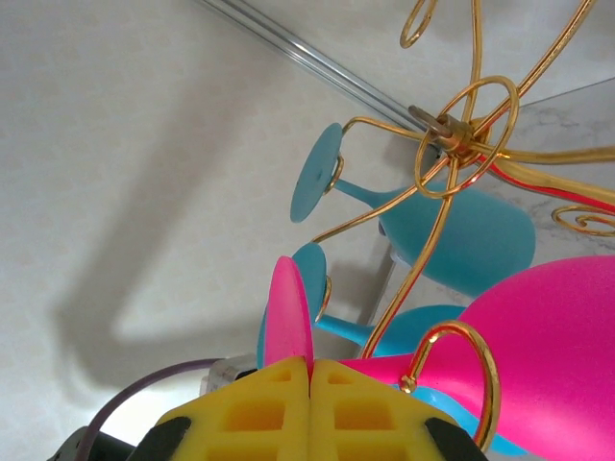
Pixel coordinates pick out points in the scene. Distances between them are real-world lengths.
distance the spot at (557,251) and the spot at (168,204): 60.0cm
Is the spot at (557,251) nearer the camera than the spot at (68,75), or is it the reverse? The spot at (557,251)
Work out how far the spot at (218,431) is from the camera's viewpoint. 6.1cm
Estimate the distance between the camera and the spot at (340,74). 75.1cm
